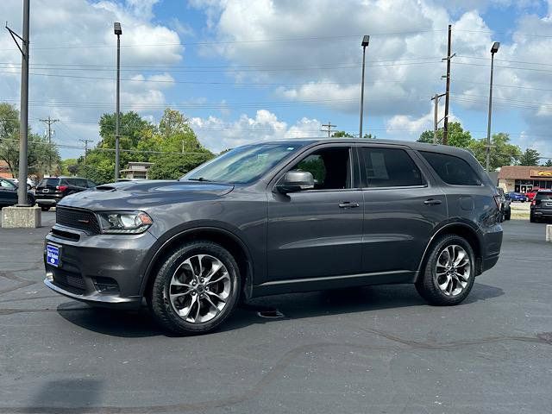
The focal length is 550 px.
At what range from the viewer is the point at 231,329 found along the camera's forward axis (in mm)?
5105

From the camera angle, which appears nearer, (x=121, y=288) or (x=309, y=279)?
(x=121, y=288)

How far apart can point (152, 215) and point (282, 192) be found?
1265 mm

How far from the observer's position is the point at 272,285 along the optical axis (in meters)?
5.14

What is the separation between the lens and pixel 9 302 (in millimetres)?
5906

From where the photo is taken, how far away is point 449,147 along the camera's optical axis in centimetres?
656

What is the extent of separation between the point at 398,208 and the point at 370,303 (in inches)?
49.7

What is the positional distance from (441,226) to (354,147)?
4.43ft

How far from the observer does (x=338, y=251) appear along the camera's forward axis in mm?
5430

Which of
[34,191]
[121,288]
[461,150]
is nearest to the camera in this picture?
[121,288]

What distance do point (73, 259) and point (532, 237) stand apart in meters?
15.1

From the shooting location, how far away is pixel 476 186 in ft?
21.8

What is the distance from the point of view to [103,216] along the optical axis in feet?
14.9

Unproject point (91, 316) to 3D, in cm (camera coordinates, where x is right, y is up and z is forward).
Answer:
(-178, -106, 534)

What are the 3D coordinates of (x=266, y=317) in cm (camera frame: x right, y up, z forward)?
(-9, -112, 557)

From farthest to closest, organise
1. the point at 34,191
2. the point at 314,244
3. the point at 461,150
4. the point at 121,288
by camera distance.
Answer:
the point at 34,191, the point at 461,150, the point at 314,244, the point at 121,288

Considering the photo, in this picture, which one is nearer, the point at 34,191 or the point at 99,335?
the point at 99,335

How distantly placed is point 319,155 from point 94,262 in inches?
95.8

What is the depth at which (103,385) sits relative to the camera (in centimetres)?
362

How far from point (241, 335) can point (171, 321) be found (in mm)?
659

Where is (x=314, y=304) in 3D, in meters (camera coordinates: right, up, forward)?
(0.43, -1.10, 6.27)

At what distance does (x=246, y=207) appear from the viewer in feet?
16.3
